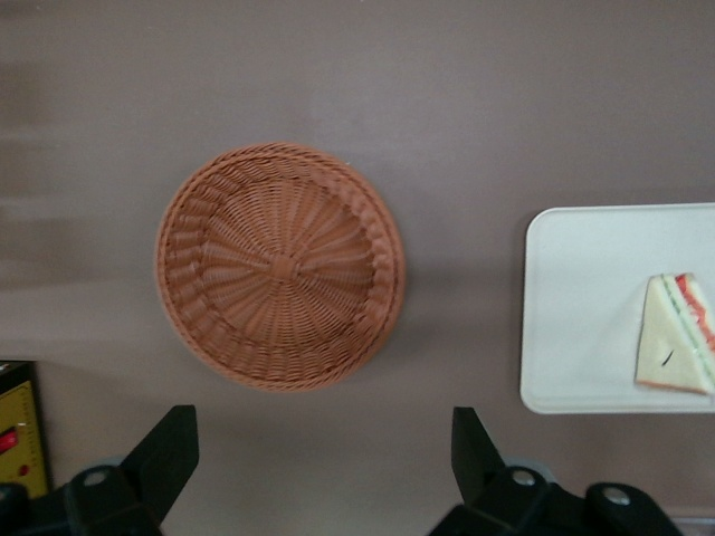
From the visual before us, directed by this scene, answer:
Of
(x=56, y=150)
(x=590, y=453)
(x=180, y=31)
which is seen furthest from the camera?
(x=590, y=453)

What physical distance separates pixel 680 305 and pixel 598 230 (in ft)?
0.45

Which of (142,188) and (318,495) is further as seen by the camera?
(318,495)

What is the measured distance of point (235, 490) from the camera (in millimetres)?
620

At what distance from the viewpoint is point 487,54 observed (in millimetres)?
492

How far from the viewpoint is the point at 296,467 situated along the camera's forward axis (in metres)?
0.61

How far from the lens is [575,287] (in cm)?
53.4

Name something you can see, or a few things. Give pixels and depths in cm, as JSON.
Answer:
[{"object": "cream tray", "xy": [581, 313], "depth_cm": 54.0}, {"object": "reddish-brown wicker basket", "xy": [279, 265], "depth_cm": 54.0}, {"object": "sandwich", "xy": [675, 347], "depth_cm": 52.2}]

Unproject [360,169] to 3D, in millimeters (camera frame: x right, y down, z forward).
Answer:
(0, -127, 524)

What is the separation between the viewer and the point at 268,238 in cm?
53.4

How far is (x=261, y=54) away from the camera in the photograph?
0.51 metres

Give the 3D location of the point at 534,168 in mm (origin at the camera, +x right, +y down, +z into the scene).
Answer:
(206, -126, 512)

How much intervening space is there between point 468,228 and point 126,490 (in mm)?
479

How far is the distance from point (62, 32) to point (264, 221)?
0.33 m

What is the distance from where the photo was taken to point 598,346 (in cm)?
54.7

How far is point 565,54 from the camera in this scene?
1.598 ft

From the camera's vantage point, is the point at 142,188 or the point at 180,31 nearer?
the point at 180,31

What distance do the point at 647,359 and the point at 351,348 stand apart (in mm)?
373
